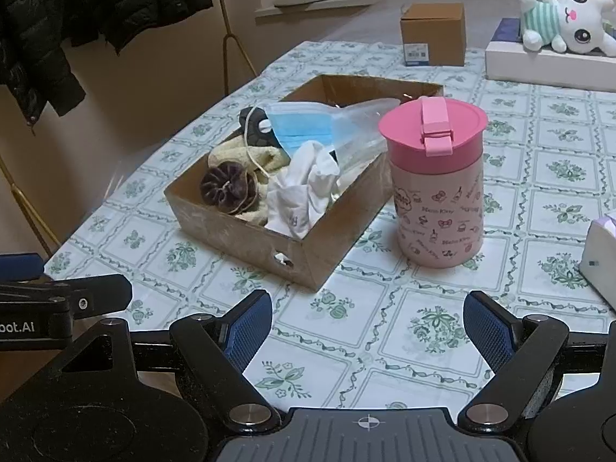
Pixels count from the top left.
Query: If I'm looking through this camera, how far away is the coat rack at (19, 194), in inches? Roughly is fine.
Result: 33 in
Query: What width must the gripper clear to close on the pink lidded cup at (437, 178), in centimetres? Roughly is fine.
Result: 8 cm
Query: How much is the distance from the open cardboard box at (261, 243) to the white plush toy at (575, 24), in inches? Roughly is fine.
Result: 24 in
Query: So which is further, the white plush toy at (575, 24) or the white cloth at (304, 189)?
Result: the white plush toy
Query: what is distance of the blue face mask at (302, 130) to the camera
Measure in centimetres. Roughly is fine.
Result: 47 cm
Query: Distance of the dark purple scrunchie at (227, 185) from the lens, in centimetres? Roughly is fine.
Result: 42 cm
